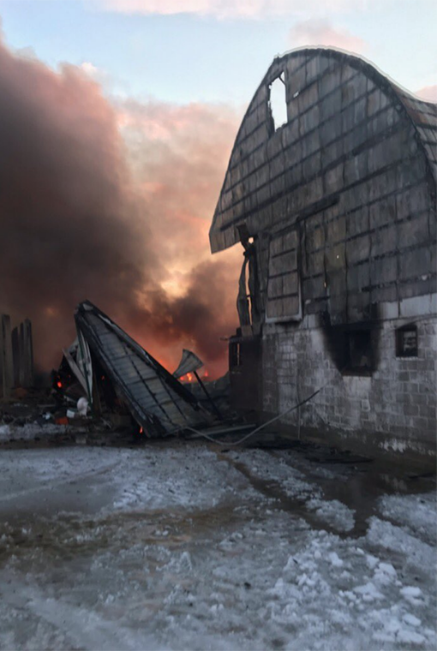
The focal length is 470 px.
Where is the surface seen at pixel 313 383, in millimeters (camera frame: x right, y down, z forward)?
(2273, 1388, 11234)

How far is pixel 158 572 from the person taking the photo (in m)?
4.12

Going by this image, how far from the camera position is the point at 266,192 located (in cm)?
1346

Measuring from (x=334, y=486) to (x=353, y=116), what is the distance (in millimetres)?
7634

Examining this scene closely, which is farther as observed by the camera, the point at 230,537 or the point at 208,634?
the point at 230,537

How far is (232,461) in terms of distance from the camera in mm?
9133

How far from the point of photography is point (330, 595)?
3.69 m

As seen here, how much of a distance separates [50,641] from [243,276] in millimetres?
12173

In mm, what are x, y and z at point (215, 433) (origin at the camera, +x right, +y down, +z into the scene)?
(-78, 2784, 12117)

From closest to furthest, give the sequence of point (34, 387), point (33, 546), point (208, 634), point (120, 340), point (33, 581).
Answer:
1. point (208, 634)
2. point (33, 581)
3. point (33, 546)
4. point (120, 340)
5. point (34, 387)

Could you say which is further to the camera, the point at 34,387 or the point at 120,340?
the point at 34,387

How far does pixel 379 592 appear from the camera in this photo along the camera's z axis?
3752 mm

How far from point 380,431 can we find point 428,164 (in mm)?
4994

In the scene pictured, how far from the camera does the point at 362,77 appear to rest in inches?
385

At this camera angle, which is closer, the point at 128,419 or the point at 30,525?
the point at 30,525

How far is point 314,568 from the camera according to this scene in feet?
13.8

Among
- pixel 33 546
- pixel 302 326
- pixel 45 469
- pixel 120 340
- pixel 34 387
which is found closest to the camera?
pixel 33 546

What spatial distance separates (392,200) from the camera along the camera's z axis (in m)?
8.97

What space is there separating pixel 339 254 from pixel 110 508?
7.16 metres

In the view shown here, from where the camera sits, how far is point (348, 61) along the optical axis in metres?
10.2

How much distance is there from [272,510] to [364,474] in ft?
8.87

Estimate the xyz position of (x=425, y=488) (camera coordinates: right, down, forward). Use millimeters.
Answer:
(3086, 2434, 6980)

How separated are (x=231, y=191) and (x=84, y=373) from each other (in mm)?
7521
